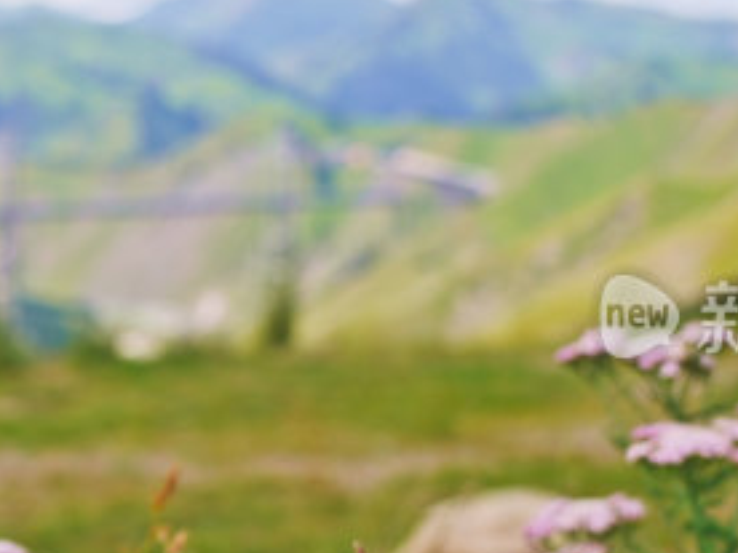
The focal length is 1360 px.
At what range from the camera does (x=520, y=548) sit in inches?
505

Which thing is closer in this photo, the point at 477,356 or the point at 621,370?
the point at 621,370

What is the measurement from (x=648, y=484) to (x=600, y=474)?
1492 centimetres

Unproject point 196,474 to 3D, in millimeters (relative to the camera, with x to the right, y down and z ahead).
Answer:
(-2907, 3355, 22810)

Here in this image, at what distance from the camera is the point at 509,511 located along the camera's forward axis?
1409 cm

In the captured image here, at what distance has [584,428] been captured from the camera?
83.4ft

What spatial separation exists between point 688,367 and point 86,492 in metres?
16.3

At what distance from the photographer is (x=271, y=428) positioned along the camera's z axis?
2720 centimetres

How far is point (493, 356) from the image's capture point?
3600 cm

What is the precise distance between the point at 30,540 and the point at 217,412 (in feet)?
37.0

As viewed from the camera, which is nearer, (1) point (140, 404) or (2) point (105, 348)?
(1) point (140, 404)

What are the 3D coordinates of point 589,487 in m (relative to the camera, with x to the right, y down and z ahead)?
(2.89, 2.85, 19.02)

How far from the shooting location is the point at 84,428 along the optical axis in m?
27.7

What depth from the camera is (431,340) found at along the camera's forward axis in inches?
1682

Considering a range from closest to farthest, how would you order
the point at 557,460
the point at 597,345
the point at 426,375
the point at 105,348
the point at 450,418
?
1. the point at 597,345
2. the point at 557,460
3. the point at 450,418
4. the point at 426,375
5. the point at 105,348

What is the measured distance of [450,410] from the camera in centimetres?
2792

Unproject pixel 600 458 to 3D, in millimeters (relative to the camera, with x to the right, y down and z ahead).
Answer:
(3531, 2861, 22189)

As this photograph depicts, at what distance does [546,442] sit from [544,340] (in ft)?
63.6

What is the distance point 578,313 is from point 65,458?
54.7 m

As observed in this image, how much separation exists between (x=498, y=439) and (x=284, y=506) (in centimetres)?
619

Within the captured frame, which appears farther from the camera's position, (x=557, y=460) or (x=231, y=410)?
(x=231, y=410)

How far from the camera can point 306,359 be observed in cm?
3809

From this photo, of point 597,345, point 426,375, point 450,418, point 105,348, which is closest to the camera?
point 597,345
